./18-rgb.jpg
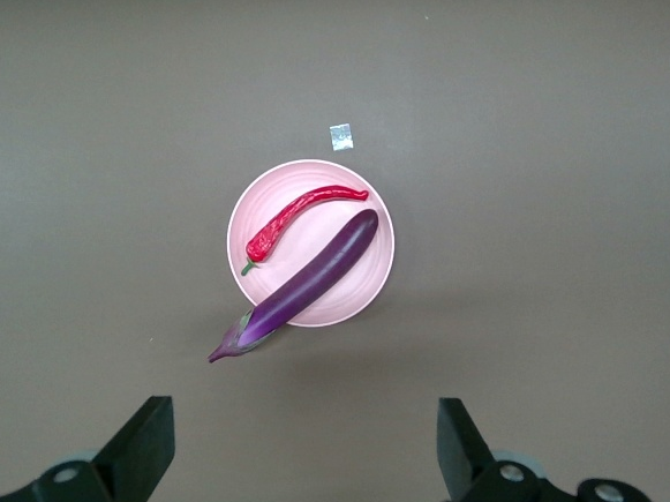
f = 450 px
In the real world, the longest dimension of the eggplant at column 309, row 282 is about 23.0 cm.
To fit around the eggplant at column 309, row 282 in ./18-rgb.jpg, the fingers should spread 3.5 cm.
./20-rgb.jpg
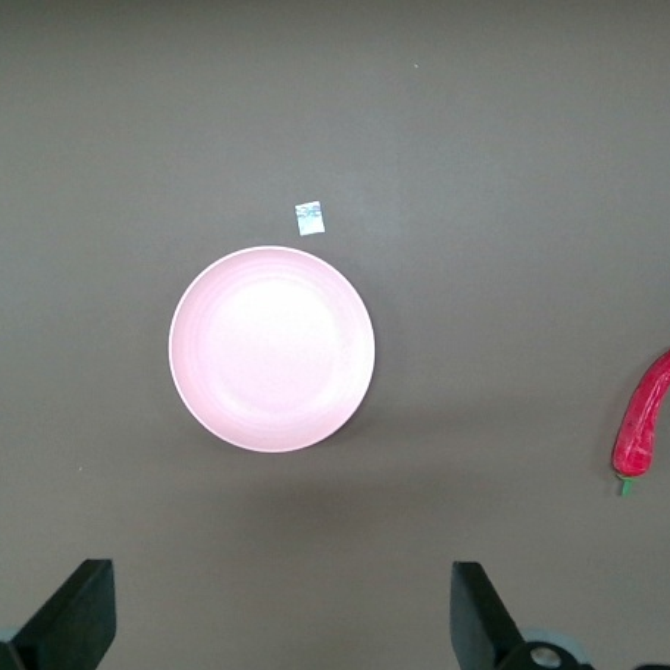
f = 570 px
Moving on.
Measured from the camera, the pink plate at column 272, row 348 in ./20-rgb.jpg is 56.5 cm away.
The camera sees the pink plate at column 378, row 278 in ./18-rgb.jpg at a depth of 52.9 cm.
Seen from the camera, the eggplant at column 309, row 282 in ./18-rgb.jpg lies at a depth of 48.8 cm.
